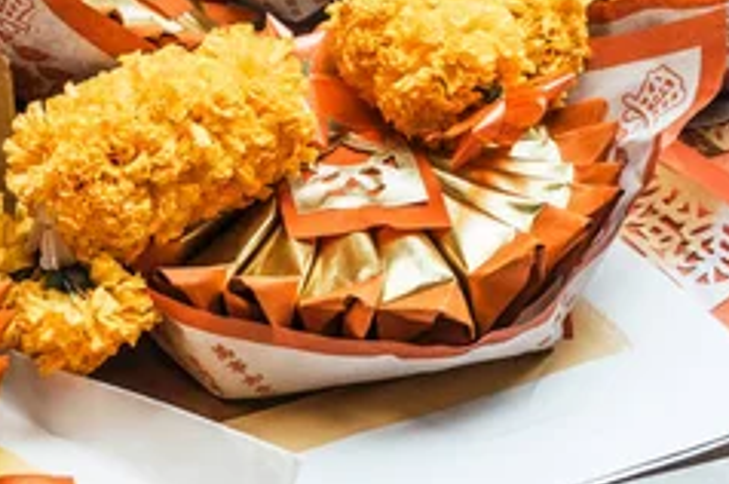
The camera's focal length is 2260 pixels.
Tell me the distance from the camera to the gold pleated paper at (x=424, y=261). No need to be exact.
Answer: 911 mm
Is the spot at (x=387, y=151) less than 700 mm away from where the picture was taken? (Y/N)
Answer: N
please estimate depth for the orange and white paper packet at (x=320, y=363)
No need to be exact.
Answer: 905 mm
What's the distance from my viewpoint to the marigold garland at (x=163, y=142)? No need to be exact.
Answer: 902 mm
